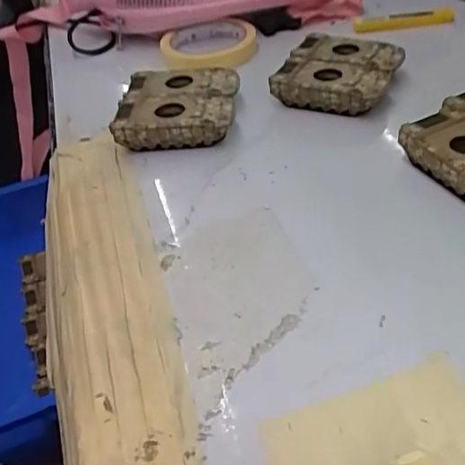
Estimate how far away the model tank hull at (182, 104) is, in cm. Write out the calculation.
Edges: (110, 122), (234, 116)
Real size ≈ 10.6 cm
Size in the image = sqrt((234 - 110)^2 + (122 - 116)^2) = 124 px
Focal length ≈ 540 px
Depth = focal length * real size / size in the image = 540 * 10.6 / 124 = 46.2 cm
